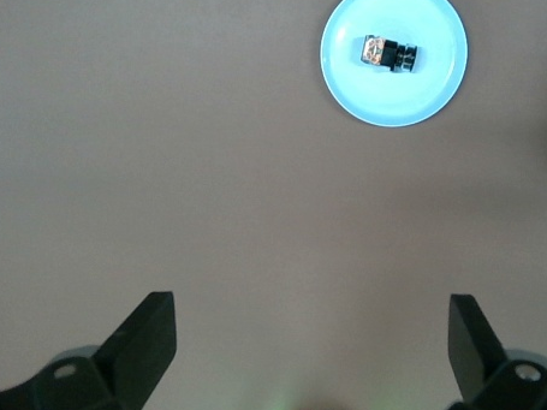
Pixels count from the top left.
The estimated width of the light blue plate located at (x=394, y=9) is 185 mm.
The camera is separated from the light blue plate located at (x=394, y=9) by 592 mm.
